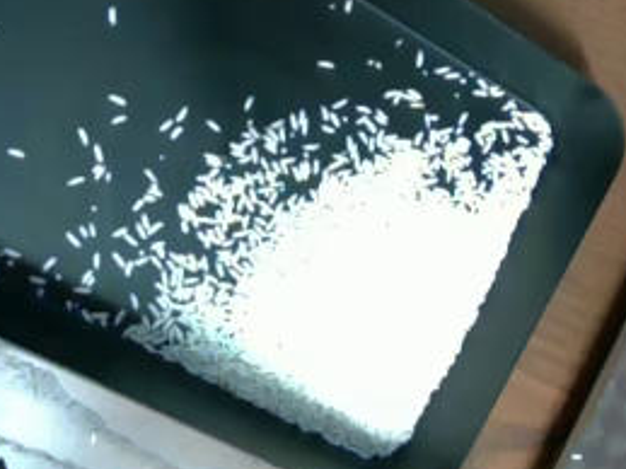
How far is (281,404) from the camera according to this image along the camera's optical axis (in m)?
0.33

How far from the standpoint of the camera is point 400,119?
33.0 centimetres

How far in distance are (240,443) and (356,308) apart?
74 millimetres

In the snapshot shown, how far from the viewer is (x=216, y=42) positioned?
0.31m

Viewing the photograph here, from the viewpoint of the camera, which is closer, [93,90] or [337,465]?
[93,90]

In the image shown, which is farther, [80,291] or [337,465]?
[337,465]

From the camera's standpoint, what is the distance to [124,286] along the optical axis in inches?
12.47

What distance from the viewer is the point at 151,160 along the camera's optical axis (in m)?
0.31

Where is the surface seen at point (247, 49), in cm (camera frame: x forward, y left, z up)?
(31.6, 2.6, 7.5)

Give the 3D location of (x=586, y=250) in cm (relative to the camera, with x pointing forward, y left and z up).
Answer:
(35.3, -12.4, -0.7)

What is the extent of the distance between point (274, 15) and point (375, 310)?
13.0 centimetres

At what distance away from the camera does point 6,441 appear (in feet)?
1.03

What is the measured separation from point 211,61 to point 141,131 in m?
0.04

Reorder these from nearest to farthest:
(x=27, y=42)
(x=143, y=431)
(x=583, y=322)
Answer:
(x=27, y=42), (x=143, y=431), (x=583, y=322)

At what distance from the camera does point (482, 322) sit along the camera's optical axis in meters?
0.34

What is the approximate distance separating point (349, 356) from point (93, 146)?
0.14 meters

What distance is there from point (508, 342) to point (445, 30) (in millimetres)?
138

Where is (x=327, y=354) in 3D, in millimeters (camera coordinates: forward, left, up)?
(335, -6, -50)

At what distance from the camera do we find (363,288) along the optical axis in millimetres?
334

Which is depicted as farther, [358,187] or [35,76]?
[358,187]

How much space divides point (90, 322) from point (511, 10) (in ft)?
0.72

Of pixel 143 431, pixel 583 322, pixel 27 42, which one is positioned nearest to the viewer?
pixel 27 42

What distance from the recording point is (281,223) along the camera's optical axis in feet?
1.07
